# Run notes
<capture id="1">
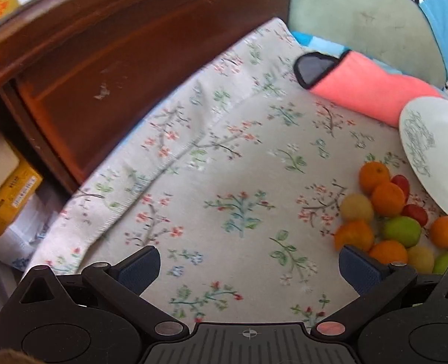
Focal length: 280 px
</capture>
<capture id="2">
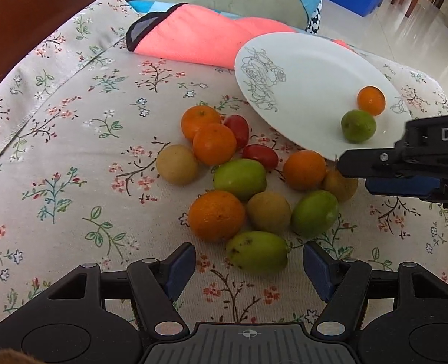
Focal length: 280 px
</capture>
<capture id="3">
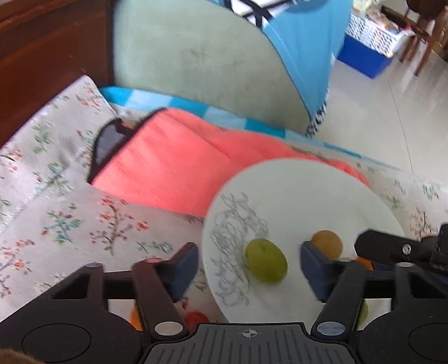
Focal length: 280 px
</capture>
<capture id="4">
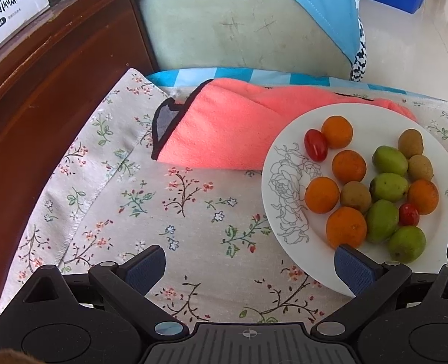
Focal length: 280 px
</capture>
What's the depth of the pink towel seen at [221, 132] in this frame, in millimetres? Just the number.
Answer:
275
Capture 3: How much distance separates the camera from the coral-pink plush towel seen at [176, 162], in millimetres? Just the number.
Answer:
253
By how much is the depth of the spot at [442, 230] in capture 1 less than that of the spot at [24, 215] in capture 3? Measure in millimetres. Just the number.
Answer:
34
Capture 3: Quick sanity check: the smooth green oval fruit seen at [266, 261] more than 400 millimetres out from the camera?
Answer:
no
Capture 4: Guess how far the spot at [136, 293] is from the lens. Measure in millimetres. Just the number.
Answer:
81
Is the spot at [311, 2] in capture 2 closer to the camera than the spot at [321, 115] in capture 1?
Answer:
no
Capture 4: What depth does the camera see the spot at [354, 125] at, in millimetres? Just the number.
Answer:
262
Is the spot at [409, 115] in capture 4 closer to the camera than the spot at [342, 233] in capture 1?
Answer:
no
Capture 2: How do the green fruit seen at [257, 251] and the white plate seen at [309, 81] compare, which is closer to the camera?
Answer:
green fruit
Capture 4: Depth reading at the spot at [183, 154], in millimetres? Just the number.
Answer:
271
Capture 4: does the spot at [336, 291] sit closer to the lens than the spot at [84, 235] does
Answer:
yes
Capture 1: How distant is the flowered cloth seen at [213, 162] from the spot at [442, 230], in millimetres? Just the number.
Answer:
224
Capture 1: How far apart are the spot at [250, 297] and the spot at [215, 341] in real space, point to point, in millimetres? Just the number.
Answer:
146
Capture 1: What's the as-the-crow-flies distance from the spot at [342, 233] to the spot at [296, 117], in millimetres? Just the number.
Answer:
155
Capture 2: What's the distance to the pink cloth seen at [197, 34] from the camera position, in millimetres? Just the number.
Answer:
277
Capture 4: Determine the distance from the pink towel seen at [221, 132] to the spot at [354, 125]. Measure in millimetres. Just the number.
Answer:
140
